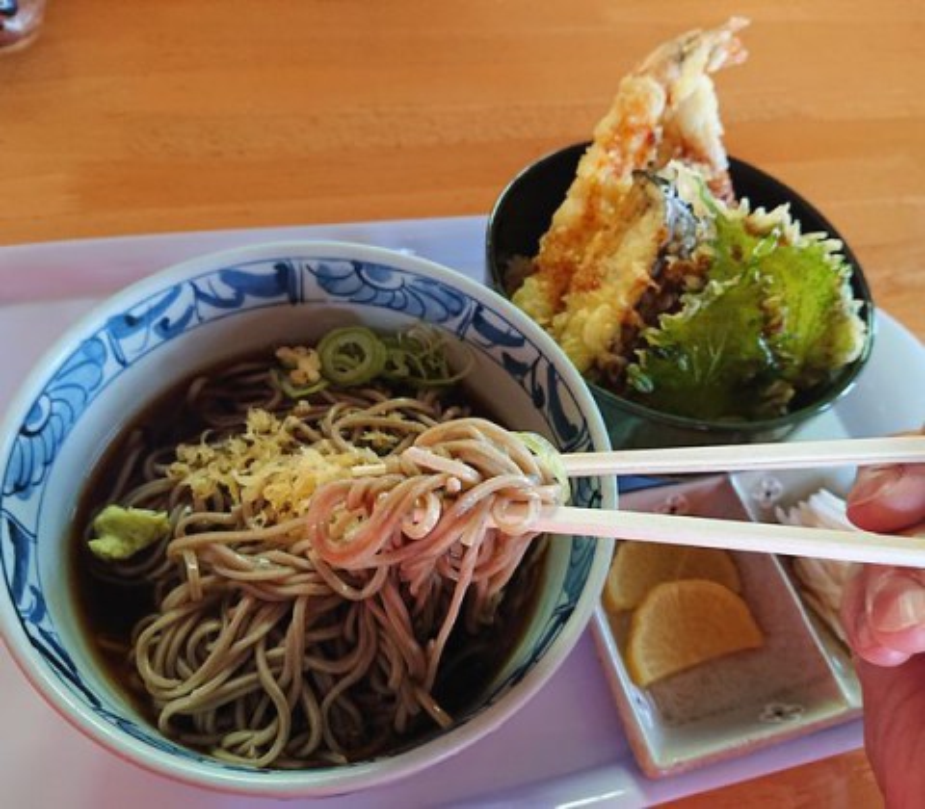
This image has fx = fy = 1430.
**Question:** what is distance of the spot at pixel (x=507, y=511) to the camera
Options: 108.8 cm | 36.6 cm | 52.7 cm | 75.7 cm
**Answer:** 36.6 cm

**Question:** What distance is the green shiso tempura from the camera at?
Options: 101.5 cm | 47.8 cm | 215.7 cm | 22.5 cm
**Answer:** 47.8 cm

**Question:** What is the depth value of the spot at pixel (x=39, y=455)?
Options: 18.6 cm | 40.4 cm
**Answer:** 40.4 cm

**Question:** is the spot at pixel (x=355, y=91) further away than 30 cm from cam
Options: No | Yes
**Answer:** Yes

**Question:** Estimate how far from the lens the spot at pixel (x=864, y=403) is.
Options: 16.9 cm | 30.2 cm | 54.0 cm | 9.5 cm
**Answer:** 54.0 cm

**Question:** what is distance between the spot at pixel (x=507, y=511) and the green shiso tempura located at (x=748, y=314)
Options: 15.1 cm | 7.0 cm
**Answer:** 15.1 cm

